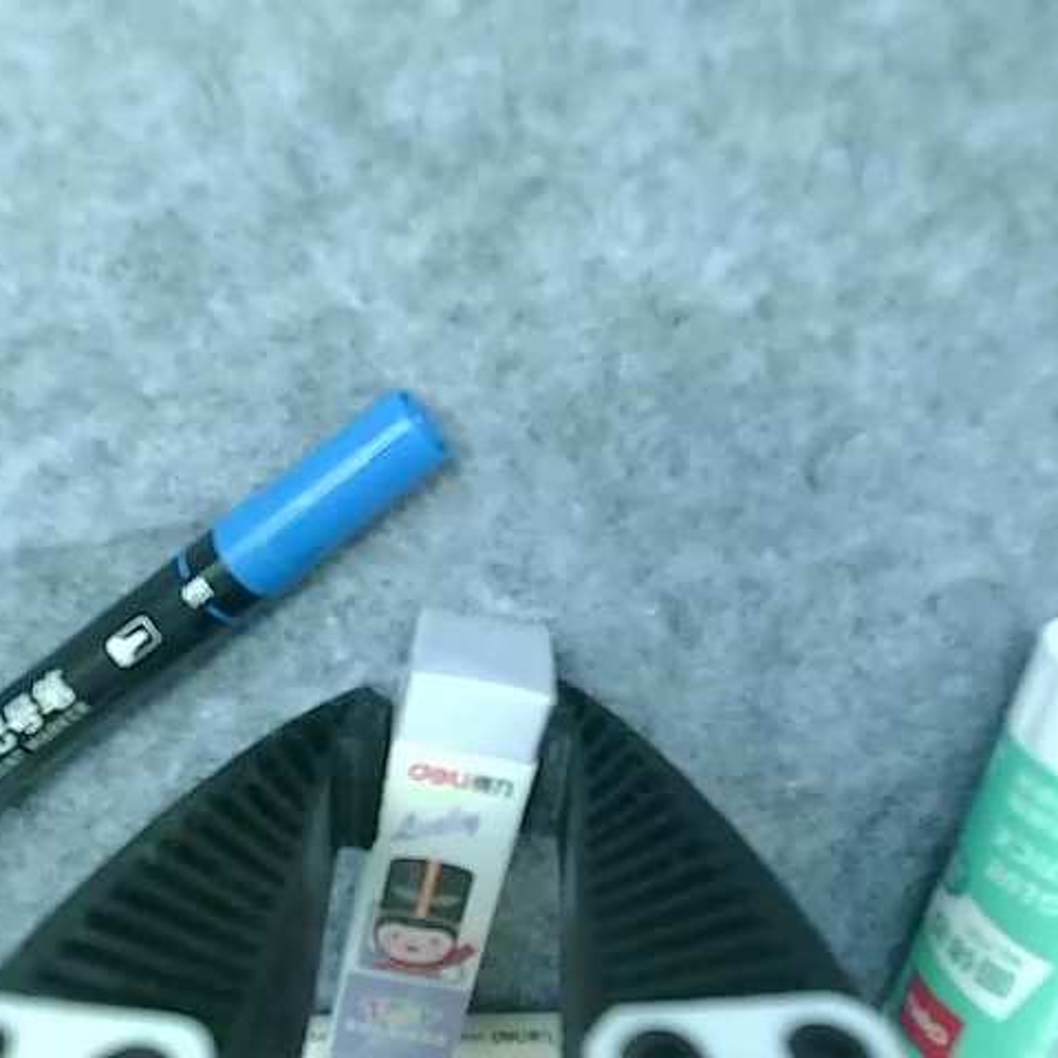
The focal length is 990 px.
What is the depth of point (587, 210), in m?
0.097
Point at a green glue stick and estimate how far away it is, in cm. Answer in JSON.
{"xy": [1037, 858], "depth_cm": 10.8}
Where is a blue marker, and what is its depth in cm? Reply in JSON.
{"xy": [179, 607], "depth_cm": 10.5}
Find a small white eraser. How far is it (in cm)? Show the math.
Position in the image: (455, 849)
Endpoints: (378, 829), (509, 858)
Size in pixels = sqrt((509 - 378)^2 + (858 - 829)^2) = 134 px
Physical size: about 1.4 cm
Distance from the camera = focal length * physical size / size in pixels = 990 * 1.4 / 134 = 10.3 cm
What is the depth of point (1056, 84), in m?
0.092
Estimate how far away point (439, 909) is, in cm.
11.0
